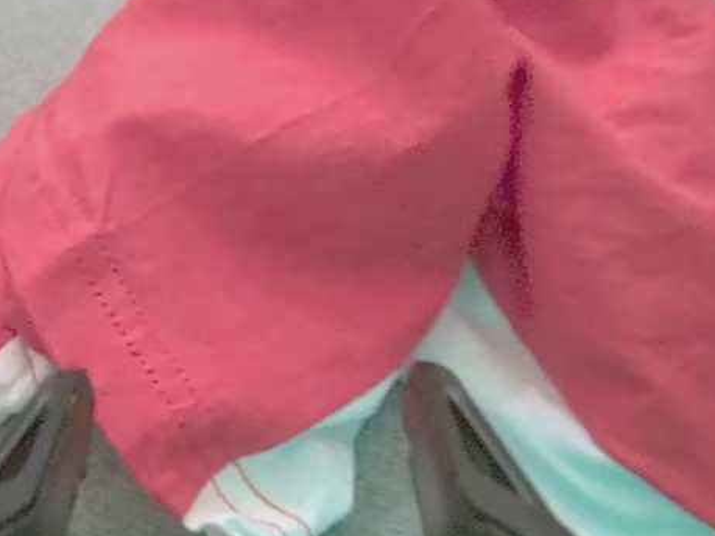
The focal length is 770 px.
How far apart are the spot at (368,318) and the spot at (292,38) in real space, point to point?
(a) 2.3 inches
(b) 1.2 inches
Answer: a
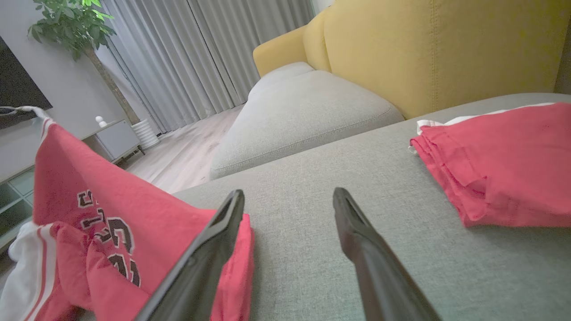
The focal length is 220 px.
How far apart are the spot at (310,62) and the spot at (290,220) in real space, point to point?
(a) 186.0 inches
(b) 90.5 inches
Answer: b
